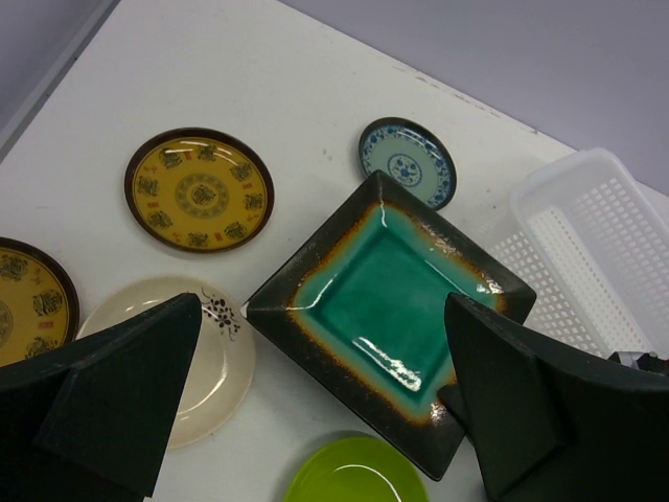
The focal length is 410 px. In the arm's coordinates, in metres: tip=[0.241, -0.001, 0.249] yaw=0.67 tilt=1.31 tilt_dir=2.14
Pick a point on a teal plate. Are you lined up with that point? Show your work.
Teal plate: at (402, 303)
Where the gripper would land if it went straight down: (230, 381)
Offset right in the picture ≈ 0.136 m
Offset up in the picture ≈ 0.063 m
Picture right, in the arm's axes = (cos(yaw), sin(yaw)) = (cos(0.67), sin(0.67)) = (0.784, 0.621)
Picture up, in the arm's axes = (-sin(yaw), cos(yaw)) = (-0.621, 0.784)
Move = offset right × picture right + offset up × picture up = 0.136 × (0.784, 0.621) + 0.063 × (-0.621, 0.784) = (0.068, 0.134) m
Goal = tip + move = (0.241, -0.001) + (0.068, 0.134) = (0.309, 0.133) m
Distance to move = √(0.068² + 0.134²) = 0.150 m
Lined up (within 0.02 m)? 0.150 ≥ 0.02, so no
